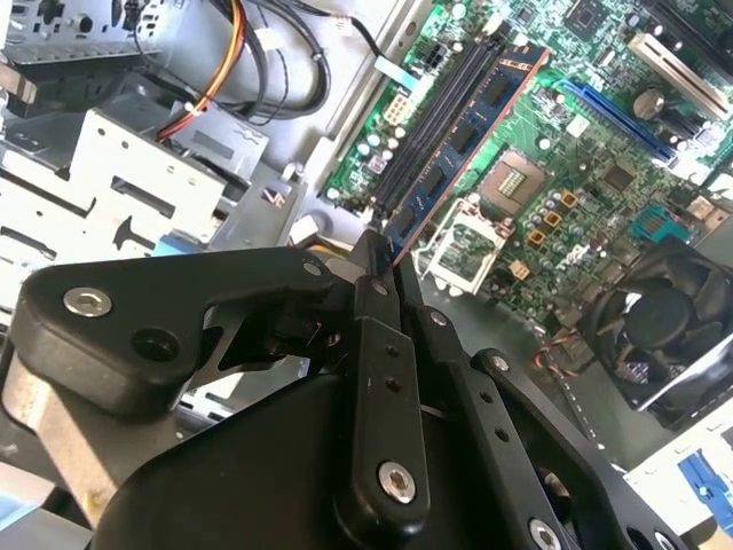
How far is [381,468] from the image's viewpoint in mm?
63

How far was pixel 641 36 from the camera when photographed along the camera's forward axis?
0.954 feet

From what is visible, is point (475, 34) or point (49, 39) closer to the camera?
point (49, 39)

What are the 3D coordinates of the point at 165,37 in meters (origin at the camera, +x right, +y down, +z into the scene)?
(-0.138, -0.164, 0.310)

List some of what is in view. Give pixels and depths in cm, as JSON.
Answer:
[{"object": "green motherboard", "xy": [578, 173], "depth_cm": 34.3}, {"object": "ram", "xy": [472, 135], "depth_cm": 13.9}]

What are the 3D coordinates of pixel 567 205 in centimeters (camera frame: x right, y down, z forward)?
(15.6, -5.3, 34.8)

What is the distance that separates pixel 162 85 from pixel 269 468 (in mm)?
284

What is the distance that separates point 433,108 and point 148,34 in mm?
197

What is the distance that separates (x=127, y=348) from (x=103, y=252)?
0.18 metres

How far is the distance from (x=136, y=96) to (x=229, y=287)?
249mm

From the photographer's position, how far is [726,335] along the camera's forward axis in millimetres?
244

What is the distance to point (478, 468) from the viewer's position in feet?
0.24

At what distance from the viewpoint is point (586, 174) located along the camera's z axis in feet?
1.13

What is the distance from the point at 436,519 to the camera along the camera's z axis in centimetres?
6.7

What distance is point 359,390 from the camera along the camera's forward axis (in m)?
0.08

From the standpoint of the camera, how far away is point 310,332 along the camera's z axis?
4.46 inches

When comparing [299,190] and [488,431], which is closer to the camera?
[488,431]

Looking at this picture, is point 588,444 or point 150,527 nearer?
point 150,527
